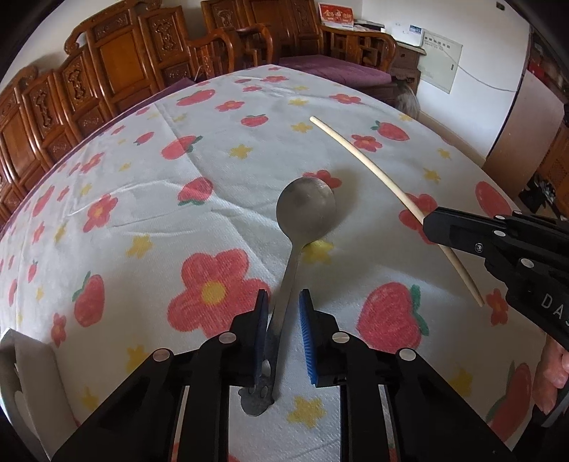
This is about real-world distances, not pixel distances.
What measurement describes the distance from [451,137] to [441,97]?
29.8 centimetres

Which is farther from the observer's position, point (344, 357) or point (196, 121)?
point (196, 121)

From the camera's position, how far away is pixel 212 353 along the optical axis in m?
0.067

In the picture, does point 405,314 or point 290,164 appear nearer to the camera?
point 405,314

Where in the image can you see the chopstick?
(360, 155)

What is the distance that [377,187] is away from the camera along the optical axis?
179 millimetres

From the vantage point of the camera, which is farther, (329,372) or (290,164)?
(290,164)

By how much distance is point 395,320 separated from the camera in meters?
0.120

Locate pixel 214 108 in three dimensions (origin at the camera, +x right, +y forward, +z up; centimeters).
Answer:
(-10.9, 28.5, 21.1)

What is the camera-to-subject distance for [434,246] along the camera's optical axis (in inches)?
5.77

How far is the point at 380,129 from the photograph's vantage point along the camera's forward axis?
23.9 cm

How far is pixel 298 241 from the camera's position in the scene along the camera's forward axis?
150 millimetres

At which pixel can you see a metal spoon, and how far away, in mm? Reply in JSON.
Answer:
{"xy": [306, 210], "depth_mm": 148}

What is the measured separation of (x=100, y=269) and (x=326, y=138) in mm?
266

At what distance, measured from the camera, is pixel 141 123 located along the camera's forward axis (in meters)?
0.295

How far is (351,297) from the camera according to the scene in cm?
13.0

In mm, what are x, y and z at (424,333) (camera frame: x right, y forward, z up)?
(92, 113, -60)

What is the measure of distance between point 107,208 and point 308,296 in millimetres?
230

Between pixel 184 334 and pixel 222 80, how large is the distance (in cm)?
49.8
